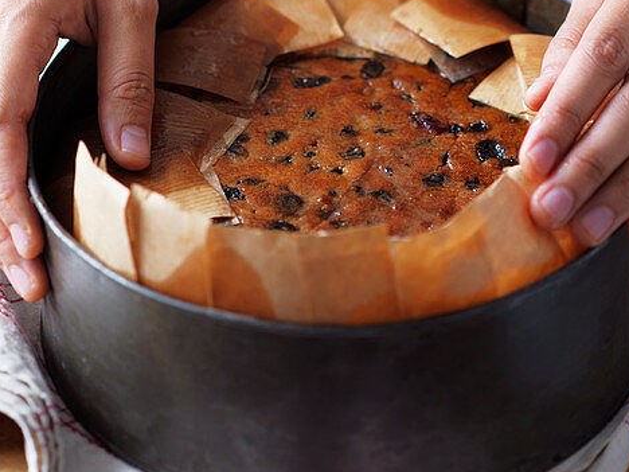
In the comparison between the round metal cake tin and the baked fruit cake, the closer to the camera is the round metal cake tin.
